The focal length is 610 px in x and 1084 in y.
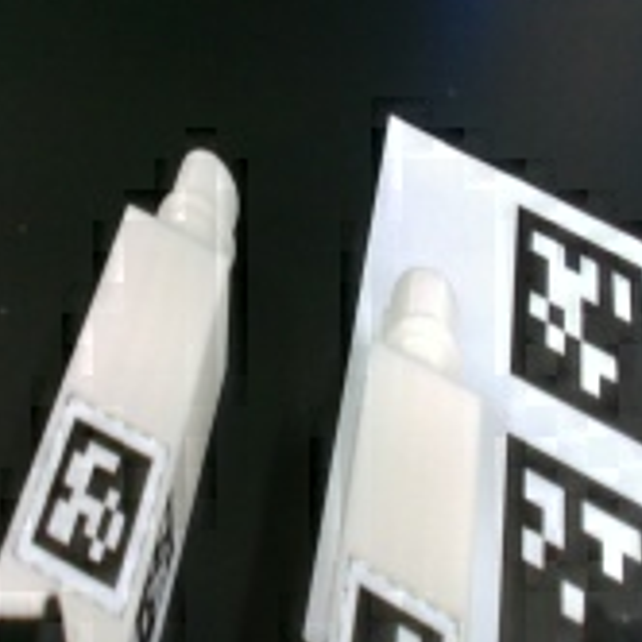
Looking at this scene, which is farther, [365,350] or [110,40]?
[110,40]

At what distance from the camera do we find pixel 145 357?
153mm

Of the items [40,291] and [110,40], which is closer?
[40,291]

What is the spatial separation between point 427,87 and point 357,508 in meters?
0.143

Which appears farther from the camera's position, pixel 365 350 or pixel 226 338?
pixel 365 350

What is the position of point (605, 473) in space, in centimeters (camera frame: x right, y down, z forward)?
(9.0, 2.7, 20.1)

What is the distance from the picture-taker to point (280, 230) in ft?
0.714

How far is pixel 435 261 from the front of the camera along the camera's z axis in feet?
0.734

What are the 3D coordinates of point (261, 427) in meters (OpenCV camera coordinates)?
(-0.018, 0.018, 0.187)

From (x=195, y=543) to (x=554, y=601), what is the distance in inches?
4.09

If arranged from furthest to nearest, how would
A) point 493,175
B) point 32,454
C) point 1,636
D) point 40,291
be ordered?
point 493,175
point 40,291
point 32,454
point 1,636

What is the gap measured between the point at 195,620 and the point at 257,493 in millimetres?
28

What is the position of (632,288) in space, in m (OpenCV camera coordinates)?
(0.115, -0.007, 0.234)

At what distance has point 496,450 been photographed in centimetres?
19.7

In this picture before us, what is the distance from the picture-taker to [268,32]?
25.7 cm

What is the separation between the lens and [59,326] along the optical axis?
0.188 m

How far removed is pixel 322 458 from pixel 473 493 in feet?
0.162

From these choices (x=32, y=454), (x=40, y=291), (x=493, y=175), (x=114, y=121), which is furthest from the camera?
(x=493, y=175)

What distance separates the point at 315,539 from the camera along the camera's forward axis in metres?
0.176

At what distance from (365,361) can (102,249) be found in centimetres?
9.1

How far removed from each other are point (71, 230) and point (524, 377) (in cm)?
15.5

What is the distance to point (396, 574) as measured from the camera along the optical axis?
14.2 cm

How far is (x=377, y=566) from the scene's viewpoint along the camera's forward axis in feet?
0.467
